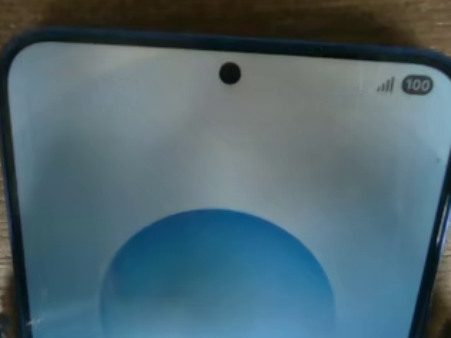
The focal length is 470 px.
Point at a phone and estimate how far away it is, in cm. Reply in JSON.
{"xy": [232, 165], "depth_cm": 7.7}
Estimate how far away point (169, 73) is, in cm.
7.2
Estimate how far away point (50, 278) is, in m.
0.086
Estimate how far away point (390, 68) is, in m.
0.071
